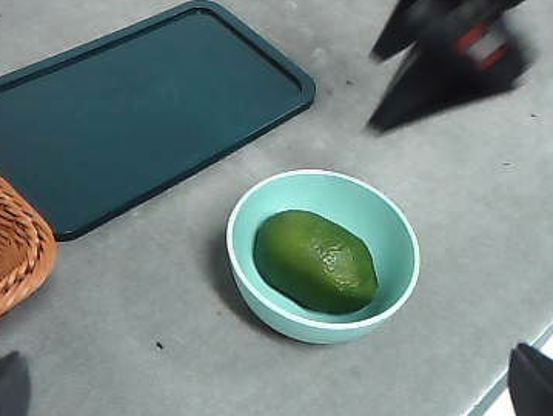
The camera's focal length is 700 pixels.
How far away does the dark tray seen at (130, 111) sit from the point where this was shot? In centimeters, please. Leave out the unit.

55.3

How far away does the point at (157, 117) sit from the point where this was shot? In centimeters, please. Leave out the unit.

55.2

How far away does the point at (216, 373) sit from the point where this was shot? In centimeters, please. Leave out the unit.

42.6

How far away does the point at (231, 139) sit from the point where this was shot? In centimeters, please. Leave out the unit.

54.9

How far away does the point at (425, 241) sit from the point where this was shot? In centimeters, please. Leave out the unit.

51.5

How far away does the point at (46, 77) sit from the point where this was shot? In centimeters, please. Leave out the unit.

56.2

Which is nearer in depth, the point at (322, 214) or the point at (455, 120)?

point at (322, 214)

